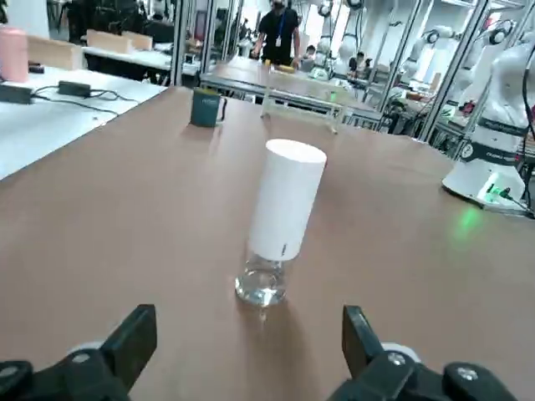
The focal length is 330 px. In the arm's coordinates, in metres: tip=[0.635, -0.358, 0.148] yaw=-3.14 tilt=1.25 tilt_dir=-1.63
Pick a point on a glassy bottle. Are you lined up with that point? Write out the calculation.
Glassy bottle: pixel (262, 282)
Going straight down, the gripper lands: below the picture
Gap right in the picture ≈ 0.019 m
Gap up in the picture ≈ 0.165 m
Picture right, in the arm's axes = (cos(yaw), sin(yaw)) = (cos(-3.14), sin(-3.14)) = (-1.000, -0.002)
Picture up, in the arm's axes = (-sin(yaw), cos(yaw)) = (0.002, -1.000)
Move = gap right * picture right + gap up * picture up = 0.019 * (-1.000, -0.002) + 0.165 * (0.002, -1.000) = (-0.019, -0.165) m
Goal = tip + move = (0.635, -0.358) + (-0.019, -0.165) = (0.616, -0.523) m
Distance to move = sqrt((-0.019)^2 + (-0.165)^2) = 0.166 m
Lined up (within 0.02 m)? 0.166 >= 0.02, so no
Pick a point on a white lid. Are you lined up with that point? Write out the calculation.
White lid: pixel (286, 201)
Going straight down, the gripper lands: below the picture
Gap right in the picture ≈ 0.025 m
Gap up in the picture ≈ 0.164 m
Picture right, in the arm's axes = (cos(yaw), sin(yaw)) = (cos(-3.14), sin(-3.14)) = (-1.000, -0.002)
Picture up, in the arm's axes = (-sin(yaw), cos(yaw)) = (0.002, -1.000)
Move = gap right * picture right + gap up * picture up = 0.025 * (-1.000, -0.002) + 0.164 * (0.002, -1.000) = (-0.025, -0.164) m
Goal = tip + move = (0.635, -0.358) + (-0.025, -0.164) = (0.610, -0.522) m
Distance to move = sqrt((-0.025)^2 + (-0.164)^2) = 0.166 m
Lined up (within 0.02 m)? 0.166 >= 0.02, so no
